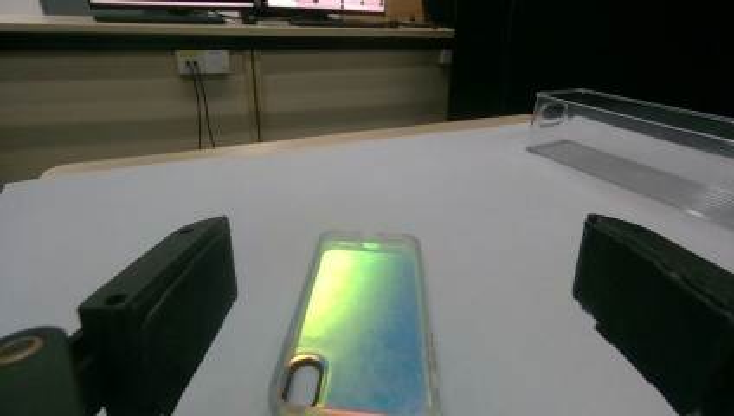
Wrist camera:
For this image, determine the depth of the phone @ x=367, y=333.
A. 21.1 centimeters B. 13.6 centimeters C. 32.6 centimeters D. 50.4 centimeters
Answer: A.
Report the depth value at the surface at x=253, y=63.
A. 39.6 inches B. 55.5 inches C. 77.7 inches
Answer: B.
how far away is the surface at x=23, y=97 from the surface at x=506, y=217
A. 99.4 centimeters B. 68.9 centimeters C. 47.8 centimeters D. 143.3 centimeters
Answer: D.
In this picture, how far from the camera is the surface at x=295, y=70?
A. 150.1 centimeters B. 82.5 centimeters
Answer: A.
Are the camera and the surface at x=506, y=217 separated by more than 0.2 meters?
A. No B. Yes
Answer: B.
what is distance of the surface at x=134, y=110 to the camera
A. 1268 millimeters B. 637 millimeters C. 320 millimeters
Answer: A.
